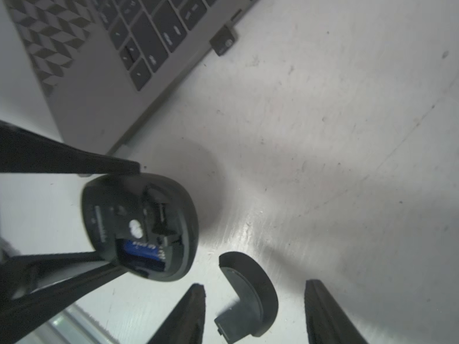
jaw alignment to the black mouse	Left 61 mm, up 2 mm.
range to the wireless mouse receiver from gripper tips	136 mm.
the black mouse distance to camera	127 mm.
